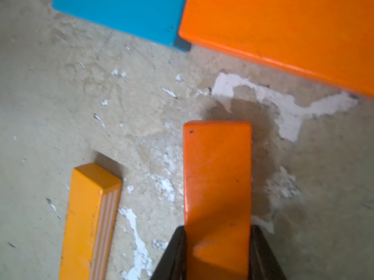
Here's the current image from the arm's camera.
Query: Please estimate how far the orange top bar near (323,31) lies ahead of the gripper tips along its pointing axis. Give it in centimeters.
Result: 1.0 centimeters
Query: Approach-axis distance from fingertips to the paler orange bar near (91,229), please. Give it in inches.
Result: 0.7 inches
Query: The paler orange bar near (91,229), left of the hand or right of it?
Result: left
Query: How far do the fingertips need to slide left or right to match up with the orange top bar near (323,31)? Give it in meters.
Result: 0.036 meters right
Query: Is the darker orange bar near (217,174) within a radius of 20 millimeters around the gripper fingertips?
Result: no
